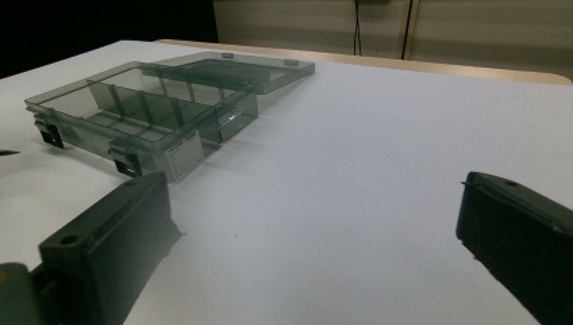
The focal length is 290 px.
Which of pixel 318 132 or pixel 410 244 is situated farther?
pixel 318 132

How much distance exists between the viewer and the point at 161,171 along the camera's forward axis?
227 millimetres

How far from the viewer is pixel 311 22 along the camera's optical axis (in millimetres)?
1484

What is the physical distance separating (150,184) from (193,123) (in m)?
0.163

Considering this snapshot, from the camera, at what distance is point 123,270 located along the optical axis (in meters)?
0.065

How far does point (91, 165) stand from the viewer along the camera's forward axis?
0.265 meters

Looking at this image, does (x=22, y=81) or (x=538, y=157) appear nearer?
(x=538, y=157)

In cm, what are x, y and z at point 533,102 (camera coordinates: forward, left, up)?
(29.2, -24.8, 6.0)

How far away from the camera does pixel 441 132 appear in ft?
0.869

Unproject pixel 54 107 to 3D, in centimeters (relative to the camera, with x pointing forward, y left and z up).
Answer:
(30.8, 24.4, 5.7)

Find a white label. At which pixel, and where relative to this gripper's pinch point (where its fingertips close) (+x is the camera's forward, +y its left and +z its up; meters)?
(184, 157), offset (0.121, 0.089, 0.010)

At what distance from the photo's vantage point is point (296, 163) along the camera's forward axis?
245mm

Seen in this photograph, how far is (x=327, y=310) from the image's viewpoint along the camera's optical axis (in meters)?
0.146

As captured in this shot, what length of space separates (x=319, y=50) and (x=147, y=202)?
161.0cm

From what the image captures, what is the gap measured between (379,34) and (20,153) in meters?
1.451

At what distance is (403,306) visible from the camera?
0.476ft

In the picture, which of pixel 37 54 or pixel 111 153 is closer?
pixel 111 153

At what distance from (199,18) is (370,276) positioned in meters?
1.356
